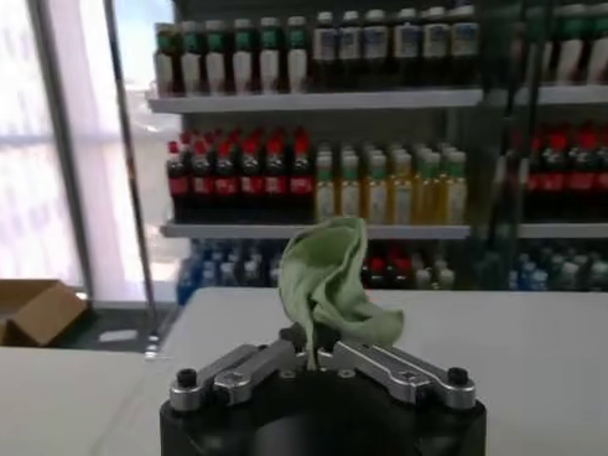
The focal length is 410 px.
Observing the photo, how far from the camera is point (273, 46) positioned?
1.07m

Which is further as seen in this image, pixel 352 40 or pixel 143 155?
pixel 143 155

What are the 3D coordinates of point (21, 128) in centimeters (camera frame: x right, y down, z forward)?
(-125.8, -44.3, 174.9)

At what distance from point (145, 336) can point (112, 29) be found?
4.495ft

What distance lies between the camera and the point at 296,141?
3.867 ft

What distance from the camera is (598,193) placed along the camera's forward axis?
113.9 centimetres

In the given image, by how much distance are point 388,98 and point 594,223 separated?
67.0 cm

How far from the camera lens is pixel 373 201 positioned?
115.8 centimetres

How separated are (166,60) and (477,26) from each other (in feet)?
2.66

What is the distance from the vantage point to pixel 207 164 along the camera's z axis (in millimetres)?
1141

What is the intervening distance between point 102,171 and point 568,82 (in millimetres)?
1768

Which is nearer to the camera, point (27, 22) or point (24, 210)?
point (27, 22)

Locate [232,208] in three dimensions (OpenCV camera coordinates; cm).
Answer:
(-21.2, -5.6, 118.9)

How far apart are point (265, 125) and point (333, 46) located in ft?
1.32

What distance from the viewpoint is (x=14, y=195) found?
1846mm

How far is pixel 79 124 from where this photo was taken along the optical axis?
5.704 ft

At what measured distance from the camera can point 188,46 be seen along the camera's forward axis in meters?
1.07

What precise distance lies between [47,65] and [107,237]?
2.550 ft

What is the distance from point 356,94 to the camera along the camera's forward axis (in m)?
1.05

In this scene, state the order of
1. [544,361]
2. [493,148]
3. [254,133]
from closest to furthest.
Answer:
[544,361], [493,148], [254,133]

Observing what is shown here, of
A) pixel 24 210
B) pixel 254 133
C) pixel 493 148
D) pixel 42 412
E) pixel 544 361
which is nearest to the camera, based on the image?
pixel 42 412

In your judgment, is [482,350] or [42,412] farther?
[482,350]

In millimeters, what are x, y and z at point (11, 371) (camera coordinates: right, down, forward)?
(-362, 177, 482)
